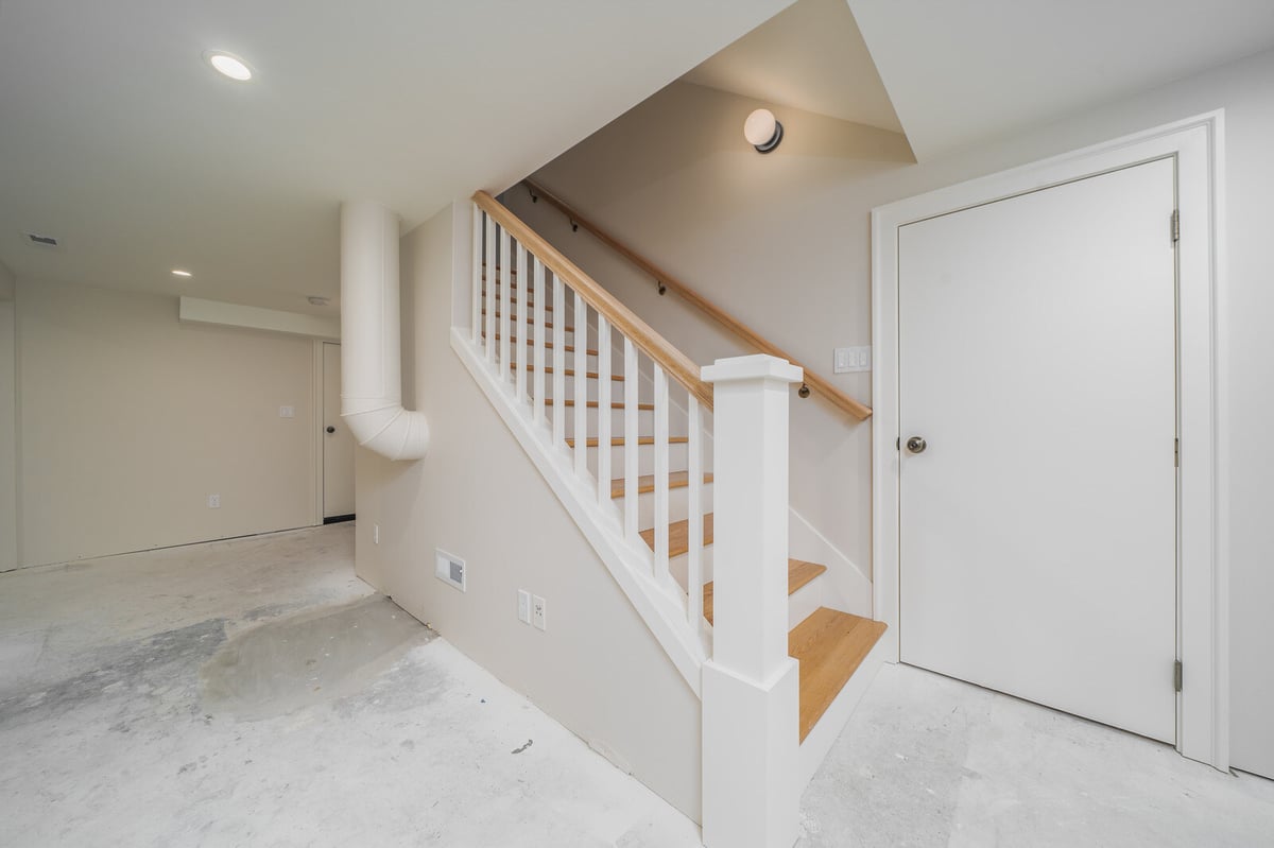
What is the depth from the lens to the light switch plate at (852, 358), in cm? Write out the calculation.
Edges: (834, 360), (871, 360)
Real size across the line of sight ≈ 14.9 cm
Size in the image = 871 − 834 = 37 px
Focal length ≈ 460 px
Depth = focal length × real size / size in the image = 460 × 14.9 / 37 = 185.2 cm
